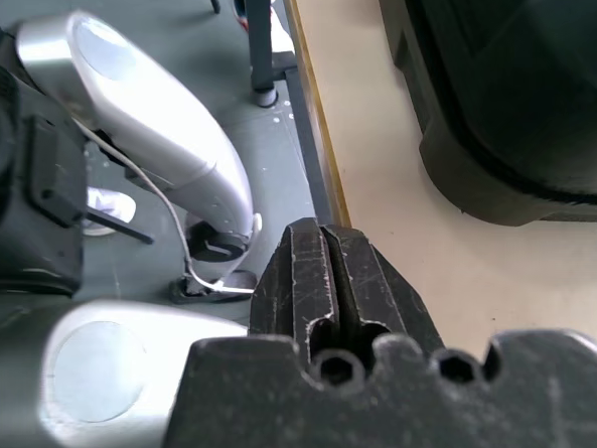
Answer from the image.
is the spot at (342, 136) nearer to camera compared to the spot at (266, 326) No
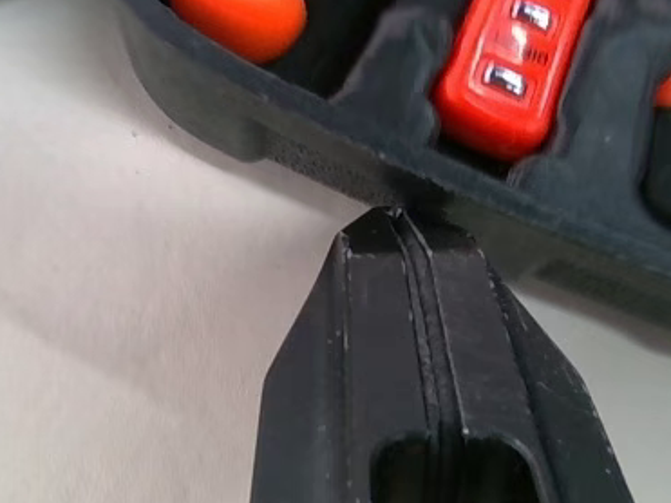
is the spot at (407, 283) nearer to camera compared to the spot at (615, 377) Yes
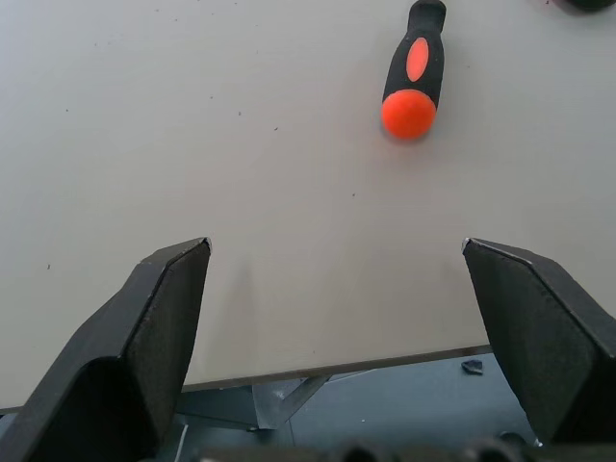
is the spot at (423, 104) nearer to camera compared to the spot at (555, 384) No
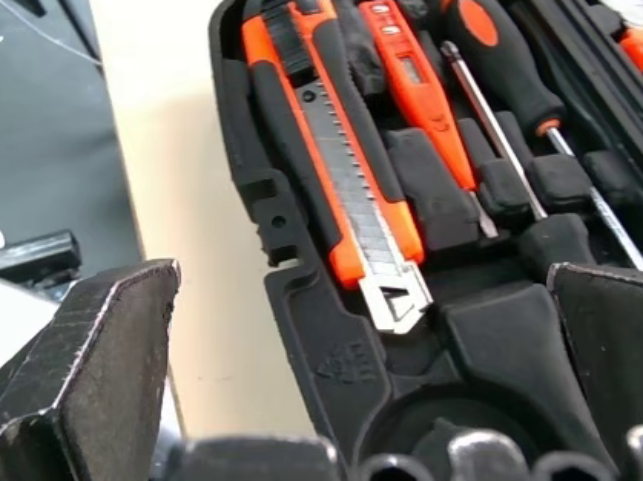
is the spot at (347, 448) nearer to camera compared to the spot at (352, 34) Yes
